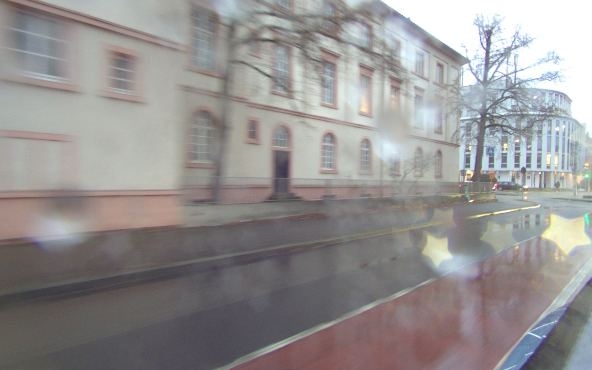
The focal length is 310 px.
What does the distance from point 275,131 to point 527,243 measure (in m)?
11.2

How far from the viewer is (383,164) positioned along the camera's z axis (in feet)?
70.0

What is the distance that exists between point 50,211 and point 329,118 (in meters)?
14.2

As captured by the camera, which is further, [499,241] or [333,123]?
[333,123]

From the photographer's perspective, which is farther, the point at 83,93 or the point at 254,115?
the point at 254,115

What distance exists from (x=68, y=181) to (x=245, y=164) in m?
8.17

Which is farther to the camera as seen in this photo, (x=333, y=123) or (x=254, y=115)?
(x=333, y=123)

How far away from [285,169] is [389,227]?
25.3 feet

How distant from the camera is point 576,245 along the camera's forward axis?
7383mm

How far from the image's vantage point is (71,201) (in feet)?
22.1

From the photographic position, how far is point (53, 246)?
6221 mm

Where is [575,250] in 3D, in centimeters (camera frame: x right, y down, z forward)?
(635, 149, 686)

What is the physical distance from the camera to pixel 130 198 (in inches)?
294

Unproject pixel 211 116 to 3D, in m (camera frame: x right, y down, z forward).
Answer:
(-3.45, -2.67, 13.00)

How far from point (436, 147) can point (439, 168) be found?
2130mm

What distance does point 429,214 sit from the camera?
13.0 meters

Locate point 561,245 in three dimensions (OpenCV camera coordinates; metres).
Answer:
(6.49, 1.48, 7.37)

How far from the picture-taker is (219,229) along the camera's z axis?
27.4ft

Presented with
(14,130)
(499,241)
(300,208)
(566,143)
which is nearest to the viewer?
(14,130)

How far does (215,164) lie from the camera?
33.7 ft

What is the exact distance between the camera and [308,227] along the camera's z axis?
9121 mm

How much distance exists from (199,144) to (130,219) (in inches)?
231

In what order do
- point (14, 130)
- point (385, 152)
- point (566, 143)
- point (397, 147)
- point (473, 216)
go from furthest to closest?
point (566, 143)
point (397, 147)
point (385, 152)
point (473, 216)
point (14, 130)
